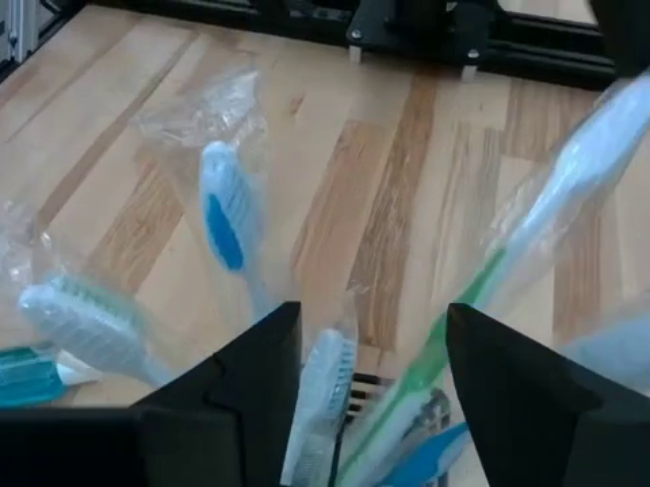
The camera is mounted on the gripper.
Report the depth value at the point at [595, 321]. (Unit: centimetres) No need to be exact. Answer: 27
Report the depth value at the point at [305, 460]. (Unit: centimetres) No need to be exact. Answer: 14
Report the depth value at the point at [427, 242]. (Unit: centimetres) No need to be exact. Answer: 31
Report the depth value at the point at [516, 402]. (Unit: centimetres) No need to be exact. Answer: 7
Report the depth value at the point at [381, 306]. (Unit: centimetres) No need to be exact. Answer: 28
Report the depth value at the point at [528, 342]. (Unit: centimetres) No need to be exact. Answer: 8
